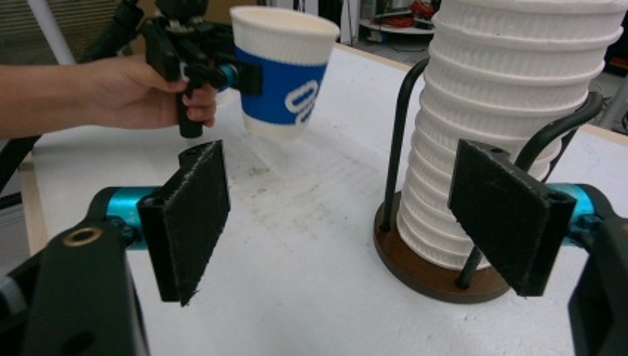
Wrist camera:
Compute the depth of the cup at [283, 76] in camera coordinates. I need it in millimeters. Approx. 236 mm.
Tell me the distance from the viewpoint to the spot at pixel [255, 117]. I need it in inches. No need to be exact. Approx. 10 in.
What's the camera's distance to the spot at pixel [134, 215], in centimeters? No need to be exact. Approx. 8 cm.
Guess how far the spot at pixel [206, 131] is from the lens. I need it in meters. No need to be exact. Approx. 0.38 m.
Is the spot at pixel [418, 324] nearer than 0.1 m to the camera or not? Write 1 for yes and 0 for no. 0
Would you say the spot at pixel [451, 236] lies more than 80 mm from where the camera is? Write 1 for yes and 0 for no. 1
